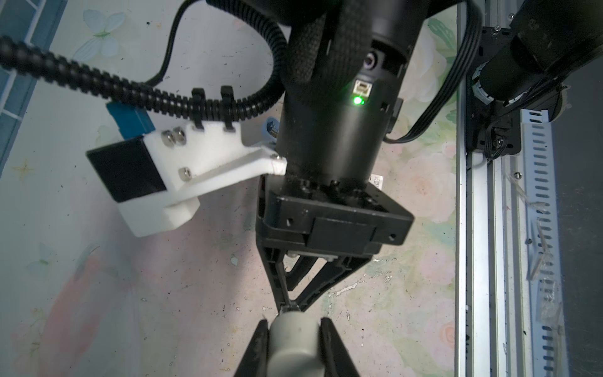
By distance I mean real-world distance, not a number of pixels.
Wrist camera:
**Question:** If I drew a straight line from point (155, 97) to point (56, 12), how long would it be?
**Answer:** Roughly 55.7 cm in a straight line.

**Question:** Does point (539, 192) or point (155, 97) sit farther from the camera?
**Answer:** Point (539, 192) is further away.

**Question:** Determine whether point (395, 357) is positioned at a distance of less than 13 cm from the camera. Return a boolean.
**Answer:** false

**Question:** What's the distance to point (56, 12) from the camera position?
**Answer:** 39.4 cm or so.

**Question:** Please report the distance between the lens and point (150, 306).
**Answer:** Approximately 29.7 cm.

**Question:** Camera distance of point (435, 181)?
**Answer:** Maybe 31.0 cm.

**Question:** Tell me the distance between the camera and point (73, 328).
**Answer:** The camera is 29.6 cm from point (73, 328).

